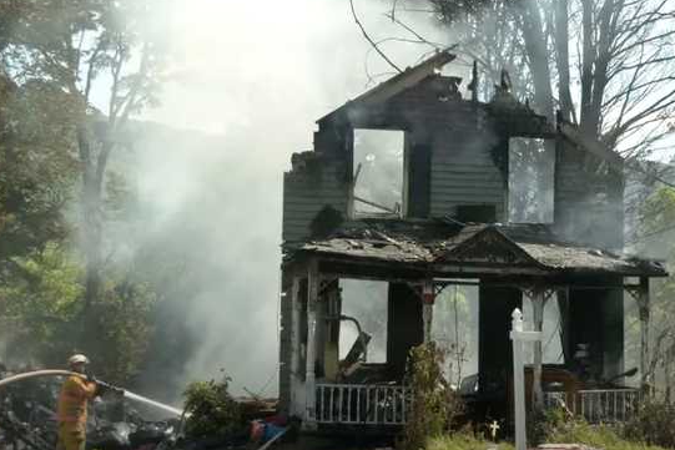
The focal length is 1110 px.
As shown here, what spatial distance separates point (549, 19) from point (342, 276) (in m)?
10.4

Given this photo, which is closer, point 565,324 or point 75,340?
point 565,324

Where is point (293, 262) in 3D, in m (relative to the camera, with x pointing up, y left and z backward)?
(-0.68, 0.79, -20.20)

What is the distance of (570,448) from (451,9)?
1676 cm

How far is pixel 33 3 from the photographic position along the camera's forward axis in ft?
103

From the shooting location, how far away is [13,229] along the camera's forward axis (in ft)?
116

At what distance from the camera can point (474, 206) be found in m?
21.1

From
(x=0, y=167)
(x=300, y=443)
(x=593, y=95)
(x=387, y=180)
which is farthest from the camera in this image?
(x=387, y=180)

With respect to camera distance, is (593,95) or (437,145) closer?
(437,145)

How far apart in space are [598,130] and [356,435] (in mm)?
11661

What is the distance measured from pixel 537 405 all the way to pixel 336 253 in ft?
12.8

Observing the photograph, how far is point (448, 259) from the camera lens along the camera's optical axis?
1760 cm

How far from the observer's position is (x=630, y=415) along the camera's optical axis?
57.5ft

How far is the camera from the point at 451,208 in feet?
69.2

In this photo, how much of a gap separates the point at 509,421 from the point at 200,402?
5.59 meters

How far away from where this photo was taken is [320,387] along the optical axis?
17.9 m

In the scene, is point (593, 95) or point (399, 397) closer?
point (399, 397)

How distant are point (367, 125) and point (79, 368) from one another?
7.52 meters

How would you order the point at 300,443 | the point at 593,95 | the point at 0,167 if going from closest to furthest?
the point at 300,443 < the point at 593,95 < the point at 0,167

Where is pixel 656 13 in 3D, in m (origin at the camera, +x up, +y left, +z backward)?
(4.70, -7.07, -24.61)

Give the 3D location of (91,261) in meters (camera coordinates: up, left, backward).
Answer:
(-1.33, 9.04, -41.02)

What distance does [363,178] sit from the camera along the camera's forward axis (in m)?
35.6

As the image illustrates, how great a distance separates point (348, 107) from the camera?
829 inches
